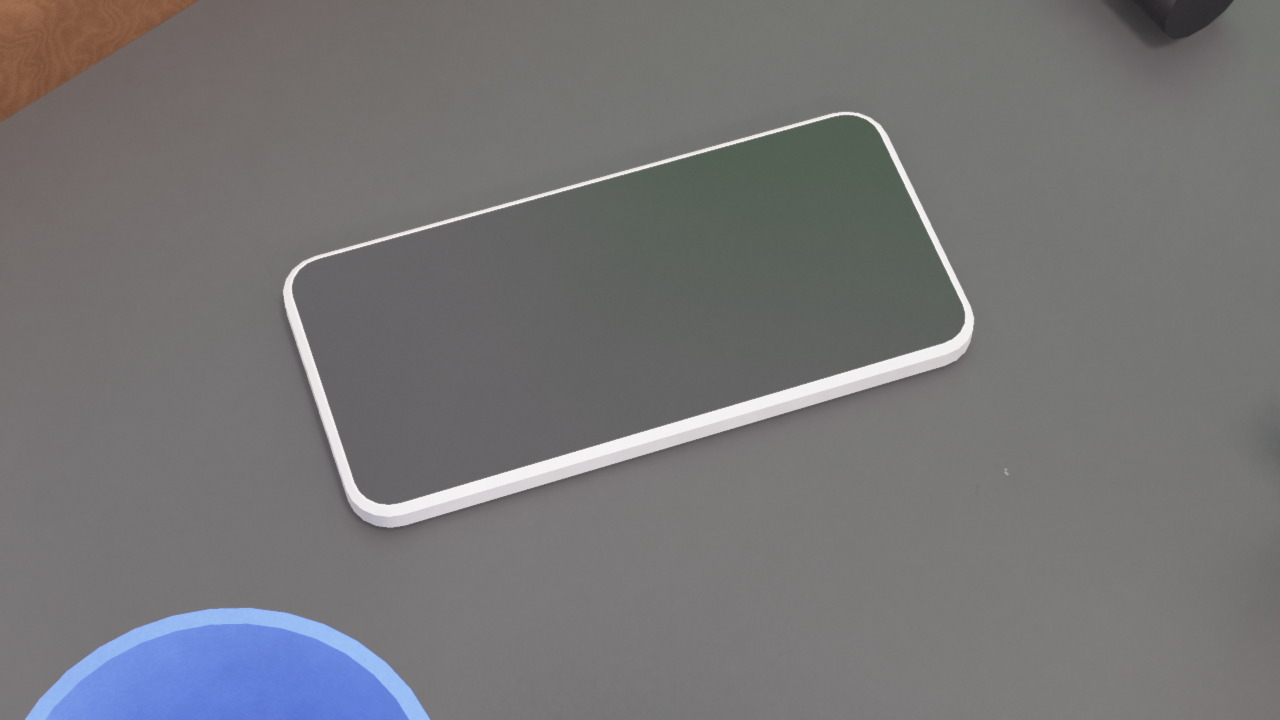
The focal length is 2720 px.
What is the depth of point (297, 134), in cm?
64.9
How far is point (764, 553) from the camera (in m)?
0.59
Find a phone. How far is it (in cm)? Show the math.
Pixel: (622, 317)
Opposite edges: (316, 403), (929, 222)
Size in the image = √((929 − 316)² + (403 − 222)²) = 639 px
Actual size ≈ 14.6 cm
Depth = focal length × actual size ÷ size in the image = 2720 × 14.6 ÷ 639 = 62.1 cm
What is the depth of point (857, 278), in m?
0.62
